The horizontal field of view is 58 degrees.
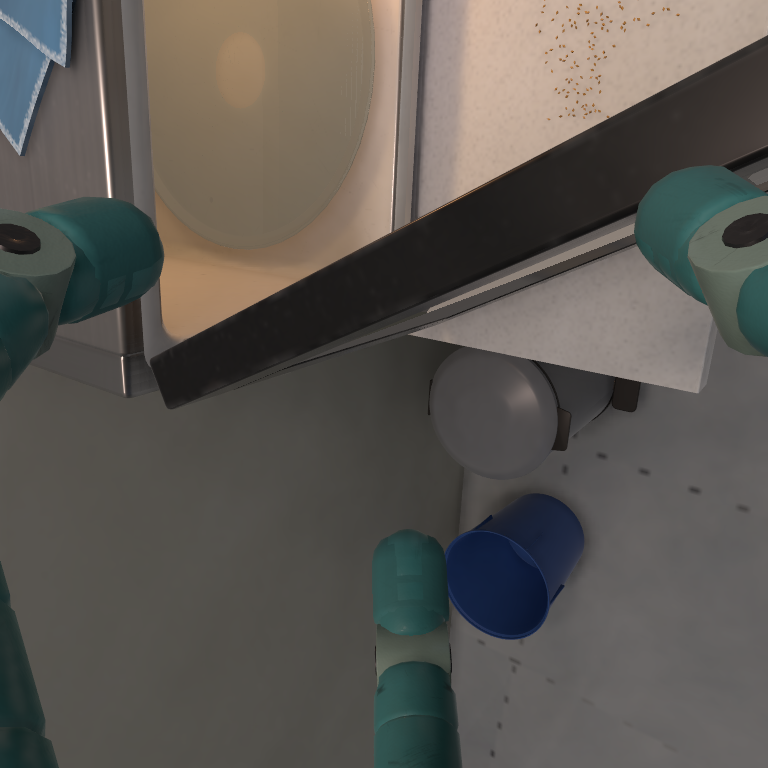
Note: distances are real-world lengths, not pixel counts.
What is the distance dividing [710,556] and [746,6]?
4.060 ft

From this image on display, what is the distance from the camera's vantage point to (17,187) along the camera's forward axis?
0.38 meters

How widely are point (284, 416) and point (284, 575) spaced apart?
291 mm

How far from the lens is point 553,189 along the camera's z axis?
214 mm

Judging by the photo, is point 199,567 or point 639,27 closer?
point 639,27

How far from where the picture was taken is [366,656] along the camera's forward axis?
4.871ft

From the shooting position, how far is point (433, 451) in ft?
5.06

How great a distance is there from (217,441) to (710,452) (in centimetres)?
96.5

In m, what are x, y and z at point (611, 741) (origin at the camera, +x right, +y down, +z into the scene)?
(0.544, 0.855, 1.643)

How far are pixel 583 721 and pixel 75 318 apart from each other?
185.5 cm

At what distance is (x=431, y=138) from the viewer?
54.9cm

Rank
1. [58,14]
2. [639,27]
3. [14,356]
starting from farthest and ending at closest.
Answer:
[639,27] > [58,14] > [14,356]

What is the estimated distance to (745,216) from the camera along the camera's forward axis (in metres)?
0.09

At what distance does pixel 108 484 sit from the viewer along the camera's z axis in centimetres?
83.7

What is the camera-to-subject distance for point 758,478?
1321 millimetres

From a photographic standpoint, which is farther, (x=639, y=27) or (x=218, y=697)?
(x=218, y=697)

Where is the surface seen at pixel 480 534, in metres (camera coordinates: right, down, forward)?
(0.220, 0.344, 1.568)

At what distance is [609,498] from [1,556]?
118.6 centimetres

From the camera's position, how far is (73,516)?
0.81m

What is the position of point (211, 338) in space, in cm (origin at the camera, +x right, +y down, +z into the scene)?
(-8.1, -2.1, 32.1)

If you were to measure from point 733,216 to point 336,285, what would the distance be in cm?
18.8

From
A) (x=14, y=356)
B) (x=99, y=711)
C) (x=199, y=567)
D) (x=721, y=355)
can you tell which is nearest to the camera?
(x=14, y=356)
